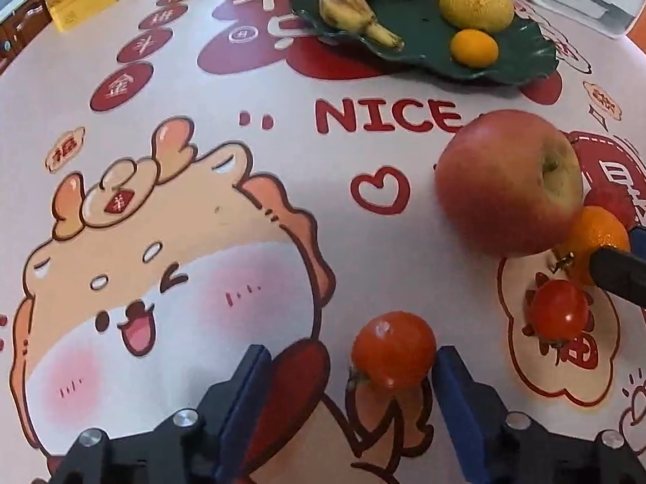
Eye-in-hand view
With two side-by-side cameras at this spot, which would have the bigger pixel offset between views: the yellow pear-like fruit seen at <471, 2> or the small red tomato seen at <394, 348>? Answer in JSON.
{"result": "the small red tomato"}
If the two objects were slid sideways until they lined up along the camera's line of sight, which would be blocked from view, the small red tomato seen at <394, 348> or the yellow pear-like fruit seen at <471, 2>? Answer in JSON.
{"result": "the yellow pear-like fruit"}
